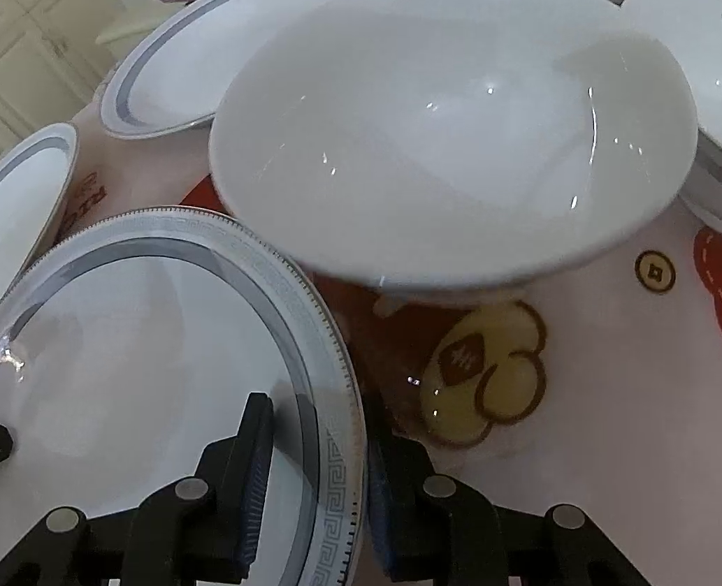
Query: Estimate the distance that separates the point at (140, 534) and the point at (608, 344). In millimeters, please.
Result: approx. 127mm
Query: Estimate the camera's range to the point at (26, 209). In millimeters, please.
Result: approx. 235mm
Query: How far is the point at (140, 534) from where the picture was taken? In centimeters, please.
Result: approx. 5.9cm
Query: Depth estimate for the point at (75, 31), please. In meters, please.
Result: approx. 1.177m
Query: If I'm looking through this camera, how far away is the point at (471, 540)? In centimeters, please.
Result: approx. 6.4cm
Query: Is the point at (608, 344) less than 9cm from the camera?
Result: no
